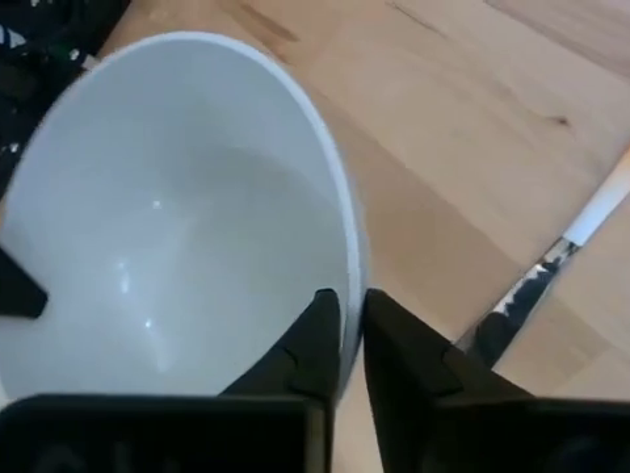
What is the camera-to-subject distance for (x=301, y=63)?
283 mm

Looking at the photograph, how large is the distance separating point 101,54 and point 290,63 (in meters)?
0.206

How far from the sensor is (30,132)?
37.9 centimetres

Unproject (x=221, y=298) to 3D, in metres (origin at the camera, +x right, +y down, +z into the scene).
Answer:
(-0.033, 0.022, 0.147)

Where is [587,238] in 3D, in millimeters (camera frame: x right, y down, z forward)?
(124, 1, 199)

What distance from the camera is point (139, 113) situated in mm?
134

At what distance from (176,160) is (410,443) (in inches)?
4.76

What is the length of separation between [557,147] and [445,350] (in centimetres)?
17.8

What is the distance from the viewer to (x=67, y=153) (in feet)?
0.458

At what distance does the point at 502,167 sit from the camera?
22.0 centimetres

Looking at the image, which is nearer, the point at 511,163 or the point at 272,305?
the point at 272,305

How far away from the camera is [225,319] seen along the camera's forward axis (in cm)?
14.5

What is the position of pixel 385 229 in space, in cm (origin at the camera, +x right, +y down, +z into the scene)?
(3.9, -0.4, 24.1)

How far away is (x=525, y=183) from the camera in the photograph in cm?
21.4

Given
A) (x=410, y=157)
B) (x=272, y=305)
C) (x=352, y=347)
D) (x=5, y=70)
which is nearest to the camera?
(x=352, y=347)

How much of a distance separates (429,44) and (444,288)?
0.458 feet

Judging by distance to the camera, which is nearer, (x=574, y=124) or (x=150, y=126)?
(x=150, y=126)

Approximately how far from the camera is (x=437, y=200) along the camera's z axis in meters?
0.231

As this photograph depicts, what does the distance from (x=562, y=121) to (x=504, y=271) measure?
0.078m

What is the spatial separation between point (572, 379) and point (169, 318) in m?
0.176

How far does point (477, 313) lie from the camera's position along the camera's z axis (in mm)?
214

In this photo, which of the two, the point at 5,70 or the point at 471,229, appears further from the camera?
the point at 5,70

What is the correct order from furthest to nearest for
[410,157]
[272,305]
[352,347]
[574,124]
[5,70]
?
[5,70] → [410,157] → [574,124] → [272,305] → [352,347]
